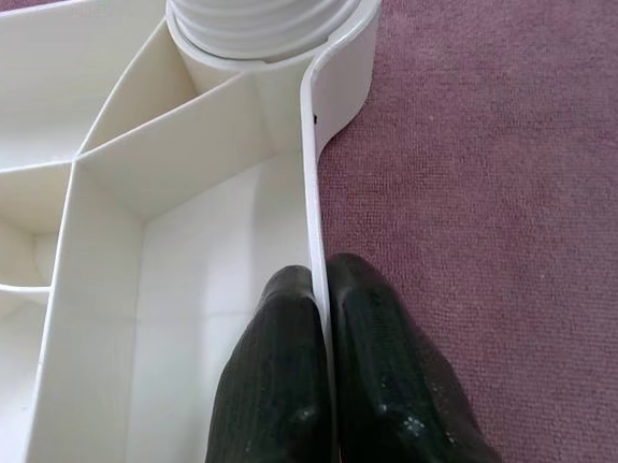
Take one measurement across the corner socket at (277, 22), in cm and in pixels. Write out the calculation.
Actual size ≈ 4.8 cm
Edges: (176, 22), (342, 22)
Apparent size = 342 − 176 = 166 px
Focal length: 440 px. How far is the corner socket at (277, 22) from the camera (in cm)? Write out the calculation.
Distance = focal length × actual size ÷ apparent size = 440 × 4.8 ÷ 166 = 12.7 cm
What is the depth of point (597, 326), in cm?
11.4
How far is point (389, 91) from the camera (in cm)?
16.1
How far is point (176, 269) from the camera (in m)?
0.153
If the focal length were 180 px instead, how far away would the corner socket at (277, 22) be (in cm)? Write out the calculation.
Distance = focal length × actual size ÷ apparent size = 180 × 4.8 ÷ 166 = 5.2 cm
